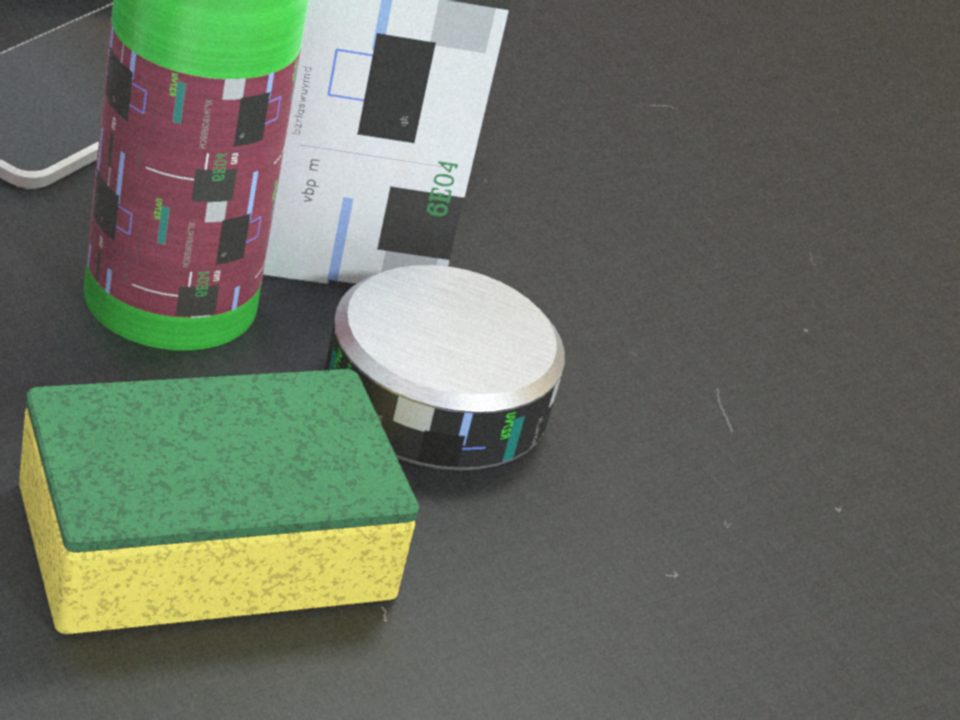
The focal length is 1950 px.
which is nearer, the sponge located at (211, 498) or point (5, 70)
sponge located at (211, 498)
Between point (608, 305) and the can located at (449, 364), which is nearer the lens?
can located at (449, 364)
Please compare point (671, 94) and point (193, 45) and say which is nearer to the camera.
point (193, 45)
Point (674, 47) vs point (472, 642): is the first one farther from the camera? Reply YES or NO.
YES
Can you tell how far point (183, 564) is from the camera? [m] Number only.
0.593
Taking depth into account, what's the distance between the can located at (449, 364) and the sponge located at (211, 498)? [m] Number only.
0.121
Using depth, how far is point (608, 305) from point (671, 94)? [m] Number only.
0.196
